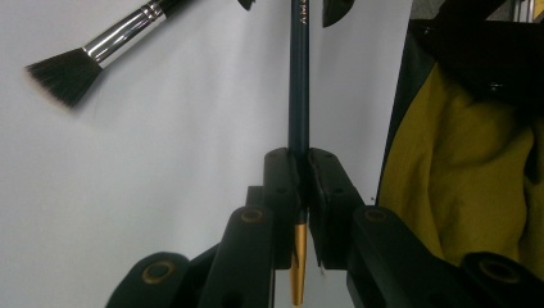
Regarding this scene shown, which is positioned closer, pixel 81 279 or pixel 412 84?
pixel 81 279

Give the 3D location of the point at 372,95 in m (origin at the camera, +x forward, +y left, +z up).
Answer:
(0.181, -0.067, 0.038)

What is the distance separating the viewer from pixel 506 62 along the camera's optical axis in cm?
24.1

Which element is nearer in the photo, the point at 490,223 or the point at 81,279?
the point at 81,279

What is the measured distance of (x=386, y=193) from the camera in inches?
9.81

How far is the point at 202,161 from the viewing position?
0.516ft

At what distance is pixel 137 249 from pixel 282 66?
0.439 feet

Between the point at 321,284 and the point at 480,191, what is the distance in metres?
0.16

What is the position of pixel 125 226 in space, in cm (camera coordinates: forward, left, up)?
(14.6, 7.7, -3.9)

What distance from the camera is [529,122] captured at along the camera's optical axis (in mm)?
228

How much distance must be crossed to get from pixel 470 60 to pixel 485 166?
0.327 ft

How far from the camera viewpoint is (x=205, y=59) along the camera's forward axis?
0.540ft

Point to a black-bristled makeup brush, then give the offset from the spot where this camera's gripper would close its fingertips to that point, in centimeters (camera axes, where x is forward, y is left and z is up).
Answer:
[71,73], offset (2.5, 11.1, 4.7)

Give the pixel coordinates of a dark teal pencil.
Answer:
(298, 84)

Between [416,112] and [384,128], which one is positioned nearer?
[384,128]

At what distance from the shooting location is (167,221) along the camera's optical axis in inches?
5.92

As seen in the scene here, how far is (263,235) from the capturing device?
6.1cm

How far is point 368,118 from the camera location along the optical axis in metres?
0.18

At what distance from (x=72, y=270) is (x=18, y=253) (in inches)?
1.03
